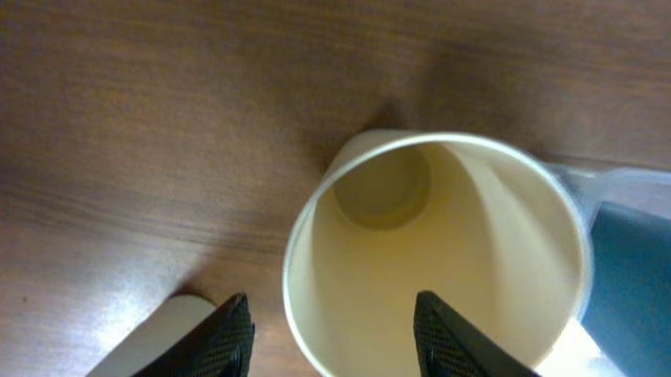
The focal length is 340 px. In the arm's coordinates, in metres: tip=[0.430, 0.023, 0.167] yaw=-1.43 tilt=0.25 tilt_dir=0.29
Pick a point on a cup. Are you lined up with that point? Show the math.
Cup: pixel (438, 214)
Going straight down, the gripper lands at: (343, 185)
Offset right in the picture ≈ 0.062 m
Offset up in the picture ≈ -0.009 m
Picture right, in the arm's axes = (cos(yaw), sin(yaw)) = (cos(-1.43), sin(-1.43)) = (0.140, -0.990)
Picture up, in the arm's axes = (-sin(yaw), cos(yaw)) = (0.990, 0.140)
Move = offset right × picture right + offset up × picture up = 0.062 × (0.140, -0.990) + (-0.009) × (0.990, 0.140) = (0.000, -0.063) m
Target = tip + move = (0.430, 0.023) + (0.000, -0.063) = (0.430, -0.040) m
Length of the move = √(0.000² + (-0.063)²) = 0.063 m
Lined up (within 0.02 m)? 0.063 ≥ 0.02, so no
